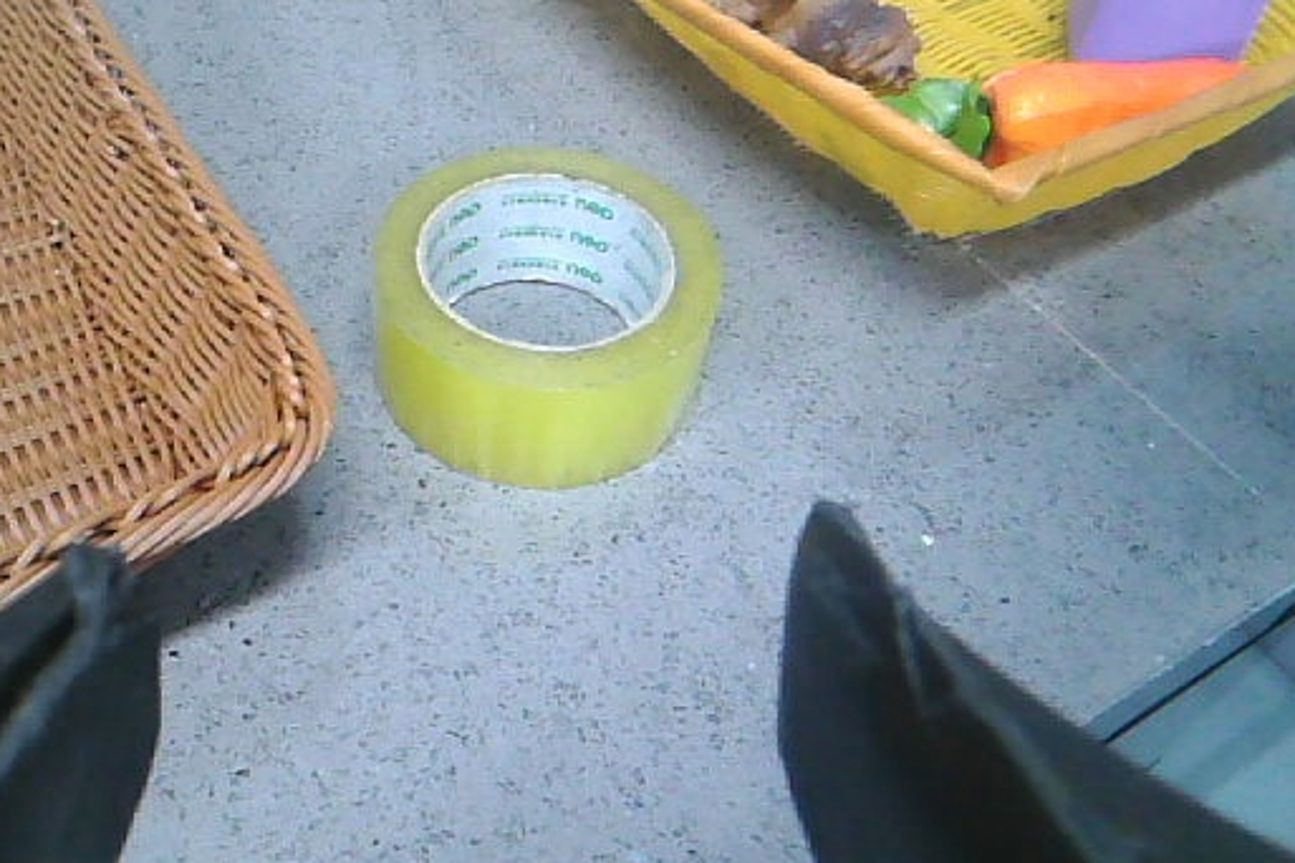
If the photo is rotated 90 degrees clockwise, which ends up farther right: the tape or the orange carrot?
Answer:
the orange carrot
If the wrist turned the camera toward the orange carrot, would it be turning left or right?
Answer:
right
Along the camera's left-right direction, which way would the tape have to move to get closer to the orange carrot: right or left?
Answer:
right
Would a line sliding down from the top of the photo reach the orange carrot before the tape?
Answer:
yes
